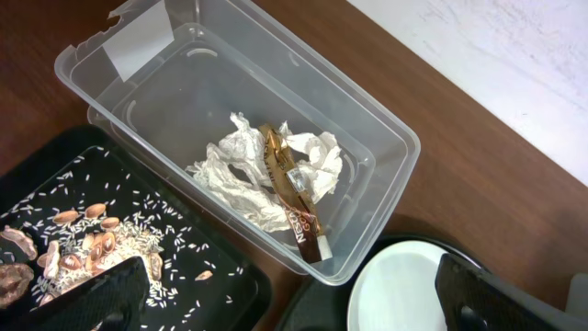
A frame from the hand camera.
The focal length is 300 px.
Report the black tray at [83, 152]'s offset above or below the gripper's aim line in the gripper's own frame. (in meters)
You'd move 0.058 meters down.
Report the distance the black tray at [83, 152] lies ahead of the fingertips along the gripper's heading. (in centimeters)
Roughly 23.0 centimeters.
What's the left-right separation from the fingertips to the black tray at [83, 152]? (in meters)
0.234 meters to the left, roughly.
